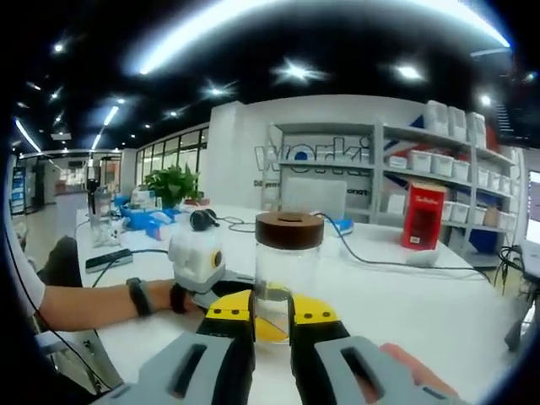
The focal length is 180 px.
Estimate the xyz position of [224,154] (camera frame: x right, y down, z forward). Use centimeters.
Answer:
(-100.6, -98.9, 310.2)

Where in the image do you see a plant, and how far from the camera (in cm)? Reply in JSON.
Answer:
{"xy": [174, 184], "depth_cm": 80.0}

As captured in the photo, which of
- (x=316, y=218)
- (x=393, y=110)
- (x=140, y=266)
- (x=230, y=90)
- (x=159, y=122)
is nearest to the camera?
(x=316, y=218)

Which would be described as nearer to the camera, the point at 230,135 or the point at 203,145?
the point at 230,135

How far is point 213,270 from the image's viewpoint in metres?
0.226

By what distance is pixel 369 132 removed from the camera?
207.3 centimetres

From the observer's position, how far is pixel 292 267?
18.2cm

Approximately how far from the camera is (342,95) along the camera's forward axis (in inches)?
93.13

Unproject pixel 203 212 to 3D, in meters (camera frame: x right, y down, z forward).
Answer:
(-0.322, 0.018, 0.726)

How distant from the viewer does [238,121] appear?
9.874 ft

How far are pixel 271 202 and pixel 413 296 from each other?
2.531 m

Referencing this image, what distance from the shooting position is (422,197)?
1.718 feet

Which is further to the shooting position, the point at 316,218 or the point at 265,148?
the point at 265,148

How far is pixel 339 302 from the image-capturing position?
0.975ft

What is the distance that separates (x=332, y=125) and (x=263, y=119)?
141.3 centimetres

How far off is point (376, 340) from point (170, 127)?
581.9 cm

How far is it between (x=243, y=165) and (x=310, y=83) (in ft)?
6.274

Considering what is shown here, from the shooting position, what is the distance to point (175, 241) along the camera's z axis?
20.8 centimetres

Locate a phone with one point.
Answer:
[110,258]

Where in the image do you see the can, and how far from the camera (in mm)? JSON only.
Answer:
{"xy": [287, 275], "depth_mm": 184}
